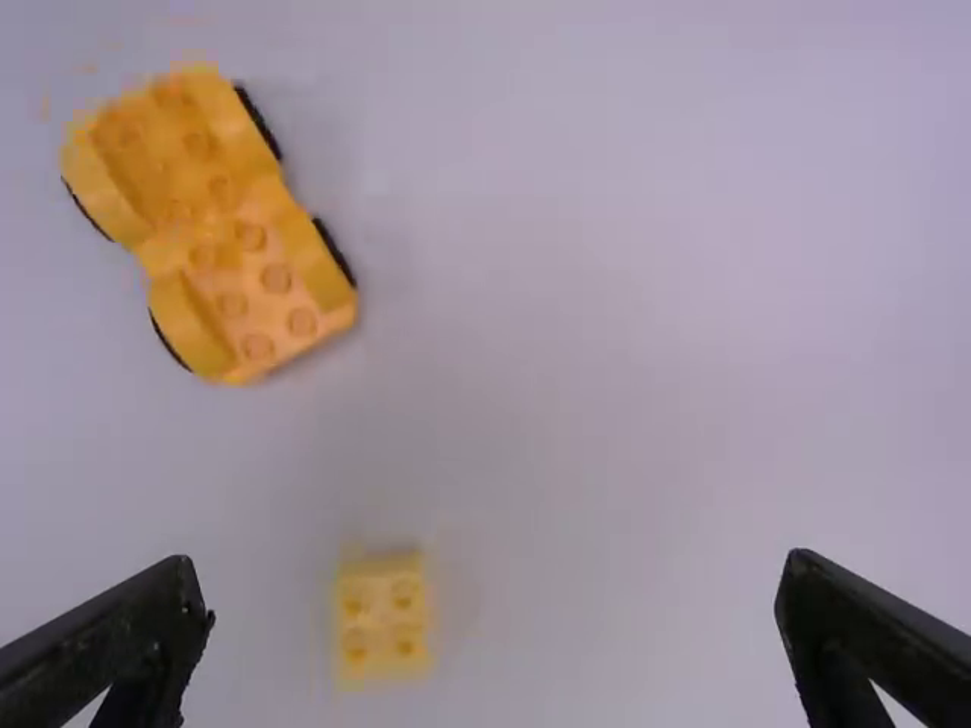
The estimated width of the small block is three centimetres.
